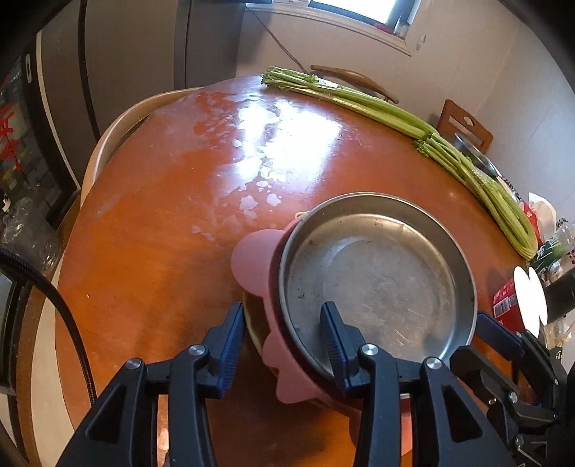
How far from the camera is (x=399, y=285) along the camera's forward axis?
138 millimetres

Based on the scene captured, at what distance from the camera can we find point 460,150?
38.6cm

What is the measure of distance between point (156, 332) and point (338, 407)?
0.117m

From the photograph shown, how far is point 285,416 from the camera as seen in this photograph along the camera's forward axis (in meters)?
0.110

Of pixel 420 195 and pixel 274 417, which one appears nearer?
pixel 274 417

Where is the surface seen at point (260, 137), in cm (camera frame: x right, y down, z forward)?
(-3.2, -14.4, 25.2)

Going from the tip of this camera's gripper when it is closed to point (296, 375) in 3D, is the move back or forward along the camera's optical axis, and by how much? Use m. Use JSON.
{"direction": "back", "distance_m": 0.042}

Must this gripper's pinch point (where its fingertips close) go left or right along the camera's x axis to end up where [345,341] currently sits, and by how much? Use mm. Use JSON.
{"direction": "right", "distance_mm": 25}

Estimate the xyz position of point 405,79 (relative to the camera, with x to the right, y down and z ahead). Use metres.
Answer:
(0.674, -0.967, 0.822)

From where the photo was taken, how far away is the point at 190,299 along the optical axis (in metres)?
0.137

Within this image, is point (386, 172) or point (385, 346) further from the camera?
point (386, 172)

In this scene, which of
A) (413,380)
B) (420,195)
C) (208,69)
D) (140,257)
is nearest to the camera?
(413,380)

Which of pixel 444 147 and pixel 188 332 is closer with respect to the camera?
pixel 188 332

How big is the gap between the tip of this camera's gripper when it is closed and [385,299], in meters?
0.066

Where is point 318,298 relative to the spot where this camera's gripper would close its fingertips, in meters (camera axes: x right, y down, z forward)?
(0.020, -0.006, 0.001)

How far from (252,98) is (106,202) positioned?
0.983 ft

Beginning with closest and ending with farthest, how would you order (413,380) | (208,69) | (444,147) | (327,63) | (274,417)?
(413,380) → (274,417) → (444,147) → (208,69) → (327,63)

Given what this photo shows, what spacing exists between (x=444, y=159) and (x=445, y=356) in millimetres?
428

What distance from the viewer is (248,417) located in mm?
106

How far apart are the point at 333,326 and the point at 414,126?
1.607 ft

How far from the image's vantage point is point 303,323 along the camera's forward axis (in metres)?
0.121

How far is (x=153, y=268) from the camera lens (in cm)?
14.1

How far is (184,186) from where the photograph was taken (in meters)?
0.186

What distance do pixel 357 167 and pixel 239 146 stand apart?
0.149 metres

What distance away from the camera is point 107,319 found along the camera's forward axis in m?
0.113

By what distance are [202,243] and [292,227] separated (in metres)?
0.071

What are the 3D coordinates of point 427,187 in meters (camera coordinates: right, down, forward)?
(0.226, -0.101, 0.288)
